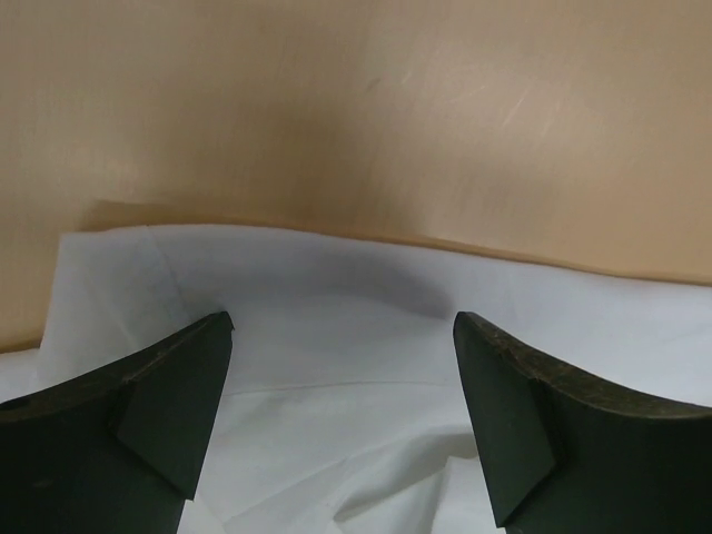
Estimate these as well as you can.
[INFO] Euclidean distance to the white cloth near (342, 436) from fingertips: 5 centimeters
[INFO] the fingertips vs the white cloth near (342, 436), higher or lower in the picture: higher
